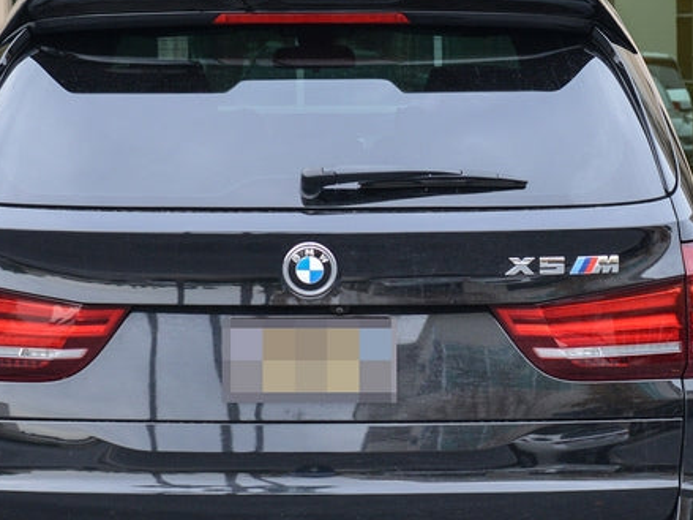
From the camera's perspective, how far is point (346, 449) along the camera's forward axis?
3.50 metres

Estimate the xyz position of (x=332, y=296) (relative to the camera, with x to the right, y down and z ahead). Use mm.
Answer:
(-26, 68, 3509)

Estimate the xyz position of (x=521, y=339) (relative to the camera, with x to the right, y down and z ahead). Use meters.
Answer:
(0.33, 0.15, 3.53)

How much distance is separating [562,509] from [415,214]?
0.62 m

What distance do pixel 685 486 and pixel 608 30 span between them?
99cm

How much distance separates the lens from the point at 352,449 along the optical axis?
3501 millimetres

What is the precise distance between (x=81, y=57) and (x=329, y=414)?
94cm

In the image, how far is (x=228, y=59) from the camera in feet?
12.6

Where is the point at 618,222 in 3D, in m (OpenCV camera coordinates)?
(0.52, -0.07, 3.60)

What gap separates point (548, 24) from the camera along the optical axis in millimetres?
3877

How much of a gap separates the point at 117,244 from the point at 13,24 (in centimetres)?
67

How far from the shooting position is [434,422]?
3.51 metres

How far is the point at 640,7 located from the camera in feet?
49.3

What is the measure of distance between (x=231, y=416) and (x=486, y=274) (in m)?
0.55

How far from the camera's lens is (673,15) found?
14978 millimetres

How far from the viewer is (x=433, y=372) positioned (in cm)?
352

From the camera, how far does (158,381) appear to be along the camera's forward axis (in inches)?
138

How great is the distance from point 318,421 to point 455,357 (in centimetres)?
28
